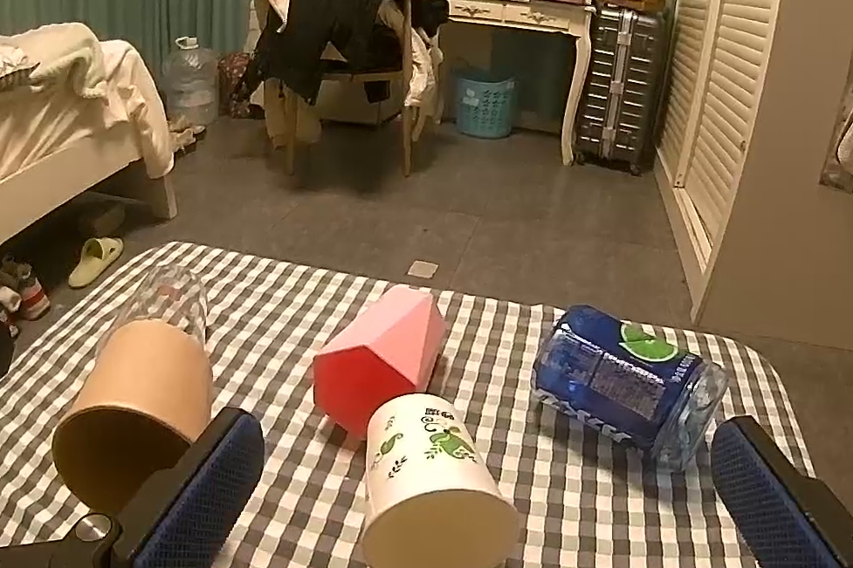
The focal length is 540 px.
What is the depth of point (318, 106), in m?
2.378
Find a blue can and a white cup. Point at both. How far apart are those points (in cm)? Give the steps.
Blue can: pixel (652, 396), depth ~ 28.2 cm
White cup: pixel (438, 522), depth ~ 20.4 cm
Gap across the image ~ 11.6 cm
Depth gap = 28.2 - 20.4 = 7.8 cm
Straight-line distance = sqrt(gap across the image**2 + depth gap**2) = sqrt(11.6**2 + 7.8**2) = 14.0 cm
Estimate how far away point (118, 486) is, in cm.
22.1
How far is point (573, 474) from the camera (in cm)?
29.7
